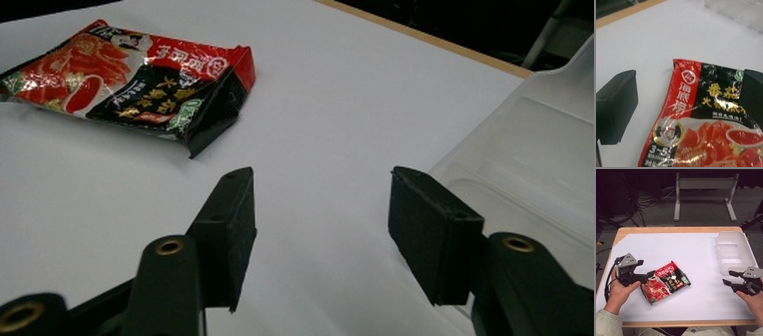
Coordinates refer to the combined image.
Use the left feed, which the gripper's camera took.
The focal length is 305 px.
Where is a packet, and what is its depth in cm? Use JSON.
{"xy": [132, 72], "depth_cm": 30.0}
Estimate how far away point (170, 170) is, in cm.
24.0
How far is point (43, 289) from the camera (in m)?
0.174
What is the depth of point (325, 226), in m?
0.208
